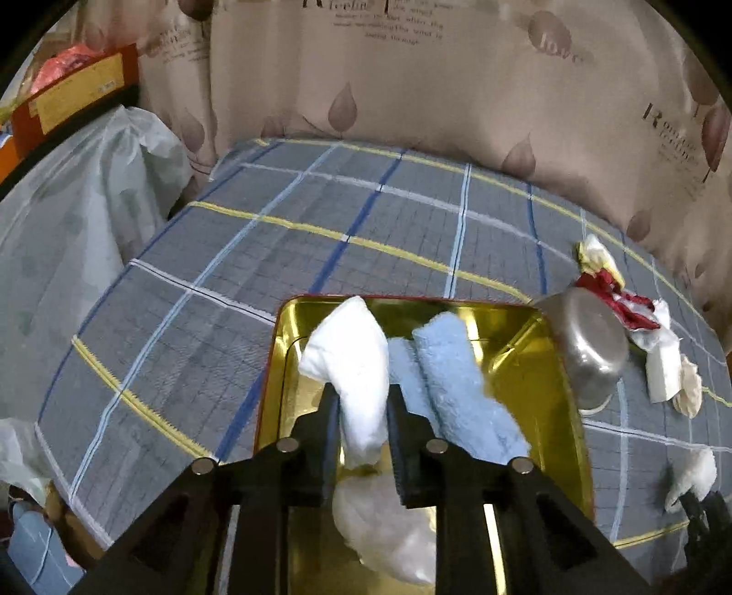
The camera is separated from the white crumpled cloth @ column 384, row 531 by 3.6 in.
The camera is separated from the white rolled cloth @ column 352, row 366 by 4.5 in.
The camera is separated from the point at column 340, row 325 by 4.8 in.
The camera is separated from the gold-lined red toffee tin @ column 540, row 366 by 6.3 in.
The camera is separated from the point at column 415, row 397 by 5.7 in.
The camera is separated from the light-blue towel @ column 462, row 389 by 5.4 in.
